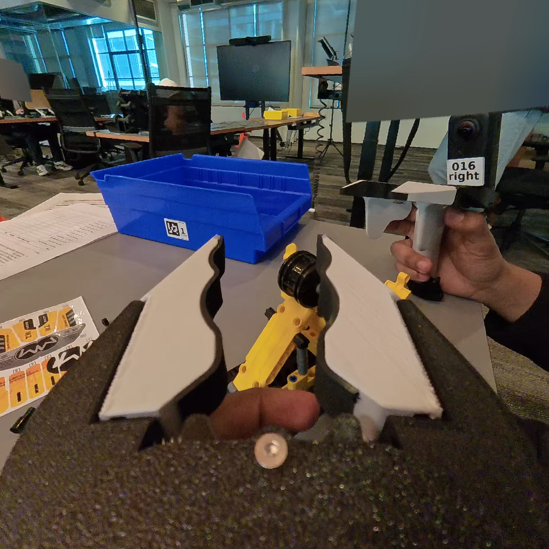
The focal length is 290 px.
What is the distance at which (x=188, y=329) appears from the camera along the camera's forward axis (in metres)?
0.082

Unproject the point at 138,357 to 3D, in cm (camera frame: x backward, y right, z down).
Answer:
(-7.4, -3.5, 2.1)

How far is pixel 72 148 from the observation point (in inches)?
131.61

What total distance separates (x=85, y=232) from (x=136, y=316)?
1.613 ft

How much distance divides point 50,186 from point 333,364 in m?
4.459

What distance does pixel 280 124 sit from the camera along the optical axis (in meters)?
3.527

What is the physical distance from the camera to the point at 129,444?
5.7cm

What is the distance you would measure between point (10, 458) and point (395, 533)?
0.226ft

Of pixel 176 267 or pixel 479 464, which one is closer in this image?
pixel 479 464

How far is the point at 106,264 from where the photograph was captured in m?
0.398

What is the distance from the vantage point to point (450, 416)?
63 millimetres

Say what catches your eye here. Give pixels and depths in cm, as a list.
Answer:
- model (279, 336): 18.7 cm
- blue bin (204, 199): 36.8 cm
- black wheel (297, 277): 16.7 cm
- sticker sheet (4, 362): 25.1 cm

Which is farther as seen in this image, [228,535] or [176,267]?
[176,267]

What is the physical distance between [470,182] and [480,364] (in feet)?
0.640

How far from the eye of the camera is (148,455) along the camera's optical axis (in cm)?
5.2

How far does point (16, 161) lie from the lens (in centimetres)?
418.9

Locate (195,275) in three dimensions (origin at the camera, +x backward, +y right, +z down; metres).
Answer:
(-0.104, -0.029, 0.000)
